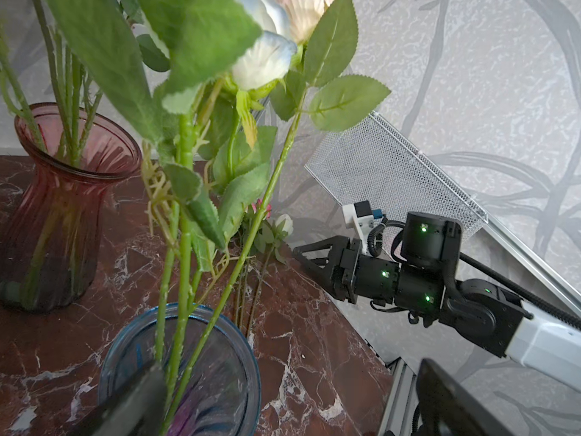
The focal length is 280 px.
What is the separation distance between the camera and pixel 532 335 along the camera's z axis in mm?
308

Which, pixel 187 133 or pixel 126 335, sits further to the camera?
pixel 126 335

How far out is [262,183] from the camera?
19.1cm

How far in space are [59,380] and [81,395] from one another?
0.093 ft

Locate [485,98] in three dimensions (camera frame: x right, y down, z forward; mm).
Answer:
(398, -229, 577)

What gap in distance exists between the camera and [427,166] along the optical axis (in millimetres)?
616

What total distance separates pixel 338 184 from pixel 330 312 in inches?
11.58

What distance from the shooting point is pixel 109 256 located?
1.461ft

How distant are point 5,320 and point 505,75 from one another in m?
0.86

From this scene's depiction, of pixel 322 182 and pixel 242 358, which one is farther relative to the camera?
pixel 322 182

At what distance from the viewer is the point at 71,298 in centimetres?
35.1

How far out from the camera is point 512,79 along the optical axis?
21.69 inches

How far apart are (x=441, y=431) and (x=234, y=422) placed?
150 mm

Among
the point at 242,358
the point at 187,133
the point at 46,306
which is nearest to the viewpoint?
the point at 187,133

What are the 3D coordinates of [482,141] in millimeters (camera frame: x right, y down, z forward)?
(400, -149, 591)

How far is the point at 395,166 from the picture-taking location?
2.132 feet

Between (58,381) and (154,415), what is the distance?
327 millimetres

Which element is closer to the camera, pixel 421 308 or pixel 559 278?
pixel 421 308

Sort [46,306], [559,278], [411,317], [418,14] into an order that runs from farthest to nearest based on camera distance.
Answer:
[418,14] > [559,278] > [411,317] > [46,306]

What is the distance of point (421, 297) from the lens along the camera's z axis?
37.0 cm

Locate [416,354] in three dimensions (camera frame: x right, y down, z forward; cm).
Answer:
(31.4, 31.7, 71.3)

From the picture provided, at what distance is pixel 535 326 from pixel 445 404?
12.73 inches

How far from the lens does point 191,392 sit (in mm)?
220
